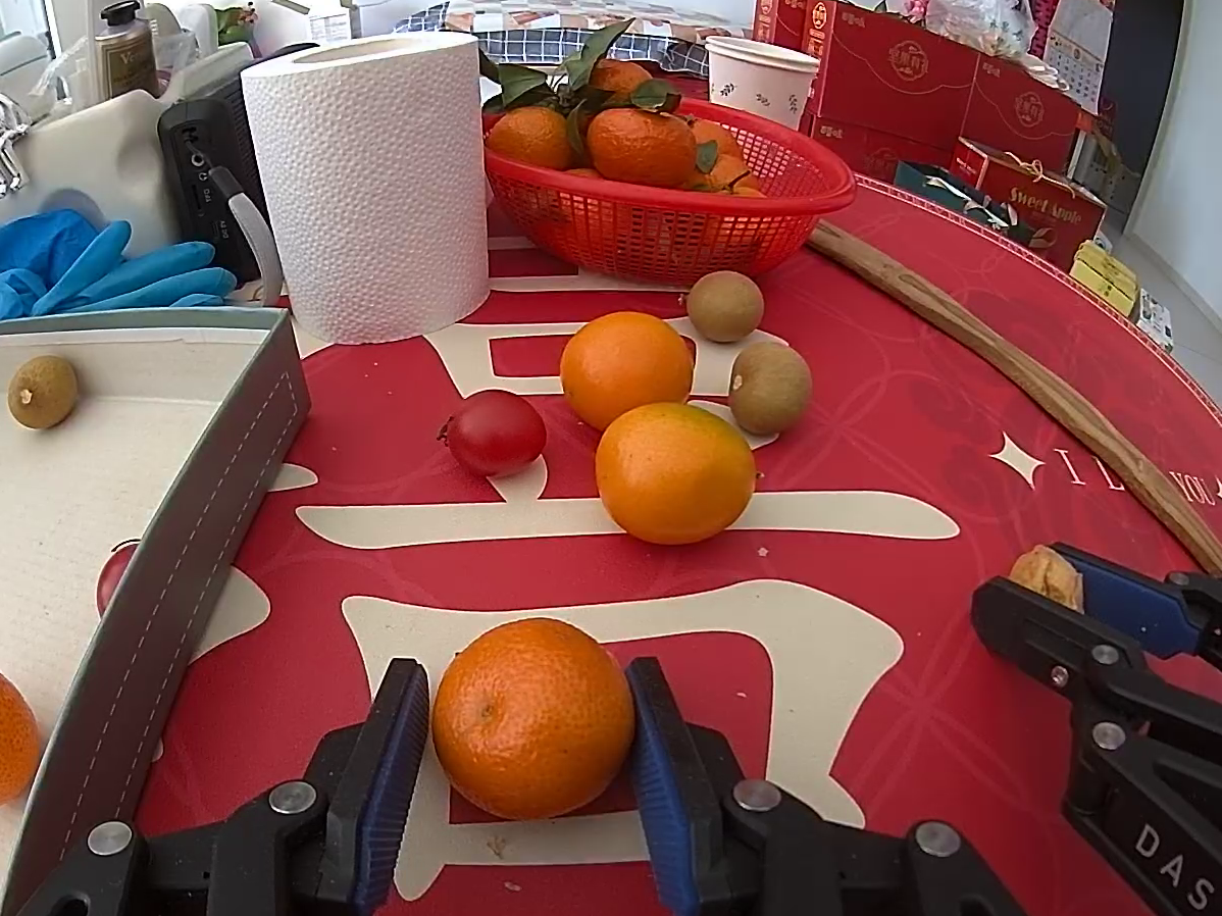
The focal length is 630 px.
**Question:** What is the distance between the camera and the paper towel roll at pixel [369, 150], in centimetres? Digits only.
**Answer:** 15

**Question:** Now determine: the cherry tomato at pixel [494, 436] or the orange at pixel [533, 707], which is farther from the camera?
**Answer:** cherry tomato

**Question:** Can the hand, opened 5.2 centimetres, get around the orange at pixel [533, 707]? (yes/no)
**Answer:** yes

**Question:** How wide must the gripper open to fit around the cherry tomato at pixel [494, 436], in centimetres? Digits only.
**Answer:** 2

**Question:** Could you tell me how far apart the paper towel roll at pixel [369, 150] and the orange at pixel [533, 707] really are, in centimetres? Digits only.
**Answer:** 16

